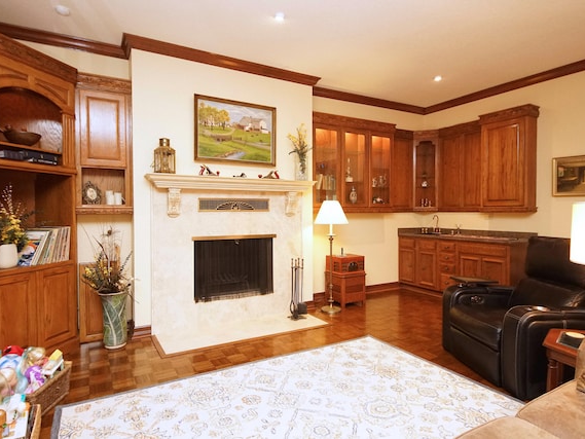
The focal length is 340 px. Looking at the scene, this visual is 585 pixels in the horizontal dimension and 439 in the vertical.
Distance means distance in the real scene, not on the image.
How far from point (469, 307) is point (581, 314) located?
78cm

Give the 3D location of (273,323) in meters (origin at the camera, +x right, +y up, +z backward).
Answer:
(-0.21, -1.18, -3.90)

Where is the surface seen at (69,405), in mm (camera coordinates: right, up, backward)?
(-1465, -1221, -2244)

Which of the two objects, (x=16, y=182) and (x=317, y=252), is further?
(x=317, y=252)

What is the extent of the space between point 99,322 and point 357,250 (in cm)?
359

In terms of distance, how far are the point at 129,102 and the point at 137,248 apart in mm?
1491

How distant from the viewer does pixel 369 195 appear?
5169 mm

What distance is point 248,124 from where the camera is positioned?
13.2ft

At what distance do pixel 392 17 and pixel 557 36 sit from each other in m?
1.79

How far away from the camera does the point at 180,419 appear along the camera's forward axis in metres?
2.09

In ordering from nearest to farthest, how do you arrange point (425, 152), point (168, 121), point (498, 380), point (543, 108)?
point (498, 380), point (168, 121), point (543, 108), point (425, 152)

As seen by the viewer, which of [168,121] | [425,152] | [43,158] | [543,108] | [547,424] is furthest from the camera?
[425,152]

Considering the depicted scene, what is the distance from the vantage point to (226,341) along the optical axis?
337 centimetres

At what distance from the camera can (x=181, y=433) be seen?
1972 mm

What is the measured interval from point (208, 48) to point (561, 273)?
3.96m

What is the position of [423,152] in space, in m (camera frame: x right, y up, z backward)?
(2.22, 1.14, -5.85)

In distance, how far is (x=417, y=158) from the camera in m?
5.82

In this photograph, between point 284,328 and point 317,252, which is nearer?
point 284,328

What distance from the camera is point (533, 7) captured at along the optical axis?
2948 mm

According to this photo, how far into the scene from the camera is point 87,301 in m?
3.38

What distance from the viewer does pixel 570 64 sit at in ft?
13.5

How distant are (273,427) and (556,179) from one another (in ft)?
14.5

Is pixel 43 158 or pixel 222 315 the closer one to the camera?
pixel 43 158
